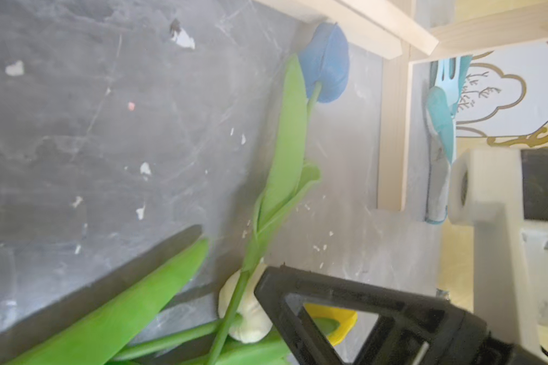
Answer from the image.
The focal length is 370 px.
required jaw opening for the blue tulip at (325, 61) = 31 mm.
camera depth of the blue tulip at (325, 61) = 212 mm.
